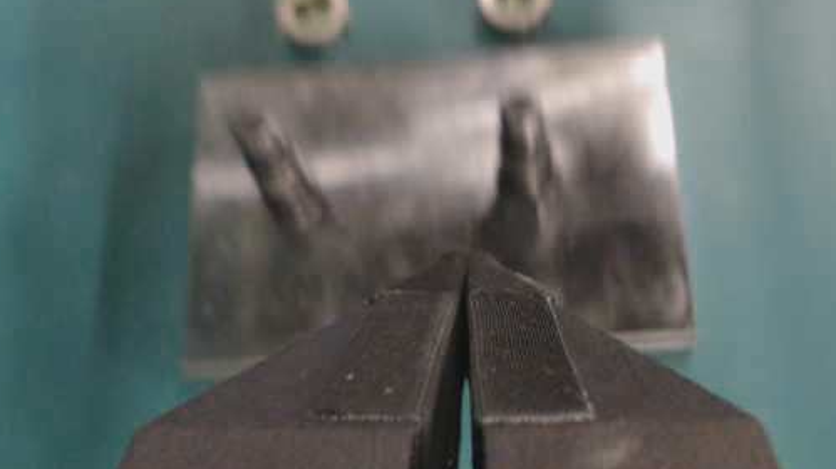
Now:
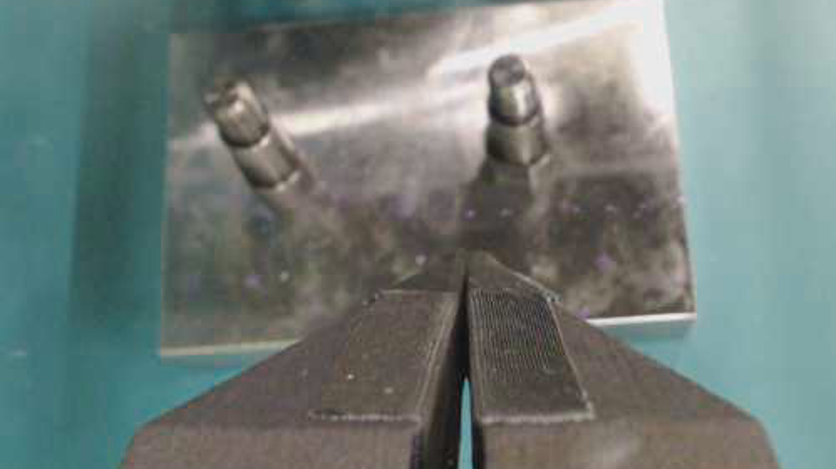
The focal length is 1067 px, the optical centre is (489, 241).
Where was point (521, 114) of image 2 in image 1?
[531, 150]
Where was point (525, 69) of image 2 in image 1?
[534, 107]
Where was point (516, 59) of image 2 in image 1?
[526, 97]
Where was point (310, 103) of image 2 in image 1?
[331, 141]
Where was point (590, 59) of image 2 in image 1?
[594, 102]
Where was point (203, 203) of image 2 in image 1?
[228, 232]
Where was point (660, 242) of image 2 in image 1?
[662, 270]
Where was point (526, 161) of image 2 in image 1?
[535, 193]
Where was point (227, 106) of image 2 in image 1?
[256, 131]
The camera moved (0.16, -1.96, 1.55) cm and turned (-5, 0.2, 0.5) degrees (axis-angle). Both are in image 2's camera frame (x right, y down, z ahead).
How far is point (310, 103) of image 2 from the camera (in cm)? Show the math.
Match in image 1: (331, 141)
Lens distortion: small
Without the rotation = (331, 141) rotated by (5, -0.2, -0.5) degrees = (324, 47)
Disparity in y = 47 - 103 = -56 px
Pixels from centre = 47 - 241 = -194 px
Depth = (focal length * move down - pixels from centre * move ahead) / disparity = (1067 * (-1.96) - (-194) * 1.55) / (-56) = (-2091.32 - (-300.7)) / (-56) = -1790.62 / (-56) = 32.0 cm
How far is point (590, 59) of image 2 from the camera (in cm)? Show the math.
Match in image 1: (594, 102)
Lens distortion: small
Without the rotation = (594, 102) rotated by (5, -0.2, -0.5) degrees = (590, 5)
Disparity in y = 5 - 59 = -54 px
Pixels from centre = 5 - 241 = -236 px
Depth = (focal length * move down - pixels from centre * move ahead) / disparity = (1067 * (-1.96) - (-236) * 1.55) / (-54) = (-2091.32 - (-365.8)) / (-54) = -1725.52 / (-54) = 32.0 cm
